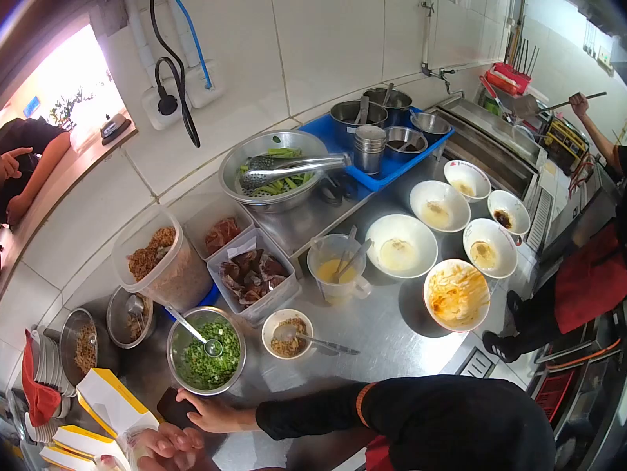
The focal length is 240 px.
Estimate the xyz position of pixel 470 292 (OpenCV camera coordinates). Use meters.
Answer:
(0.335, 0.122, 0.429)

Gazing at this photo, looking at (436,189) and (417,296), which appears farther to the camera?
(436,189)

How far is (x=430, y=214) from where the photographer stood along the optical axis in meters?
0.565

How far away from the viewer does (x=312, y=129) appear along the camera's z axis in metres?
0.596

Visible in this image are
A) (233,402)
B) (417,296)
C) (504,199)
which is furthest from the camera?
(504,199)

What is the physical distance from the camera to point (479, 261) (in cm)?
47.2

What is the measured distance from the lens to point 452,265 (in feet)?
1.454

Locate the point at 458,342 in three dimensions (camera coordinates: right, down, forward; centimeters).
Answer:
(29.7, 22.0, 39.7)

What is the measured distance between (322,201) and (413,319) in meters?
0.316

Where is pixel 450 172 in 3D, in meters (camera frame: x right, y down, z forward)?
(0.406, -0.187, 0.620)

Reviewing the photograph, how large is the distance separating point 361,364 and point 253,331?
228 mm

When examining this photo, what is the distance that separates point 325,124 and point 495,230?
0.524m

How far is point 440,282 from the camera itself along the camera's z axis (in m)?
0.457

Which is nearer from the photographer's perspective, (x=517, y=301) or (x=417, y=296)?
(x=417, y=296)

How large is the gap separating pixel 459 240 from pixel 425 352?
0.288m

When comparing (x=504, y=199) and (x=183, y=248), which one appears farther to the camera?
(x=504, y=199)

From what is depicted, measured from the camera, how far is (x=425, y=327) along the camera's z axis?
428 mm

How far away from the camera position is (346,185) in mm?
506

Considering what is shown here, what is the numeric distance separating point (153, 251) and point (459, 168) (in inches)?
33.26

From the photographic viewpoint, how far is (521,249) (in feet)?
4.424

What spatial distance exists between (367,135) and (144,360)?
736mm

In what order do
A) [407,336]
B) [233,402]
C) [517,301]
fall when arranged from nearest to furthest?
[233,402]
[407,336]
[517,301]

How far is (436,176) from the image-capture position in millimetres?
758
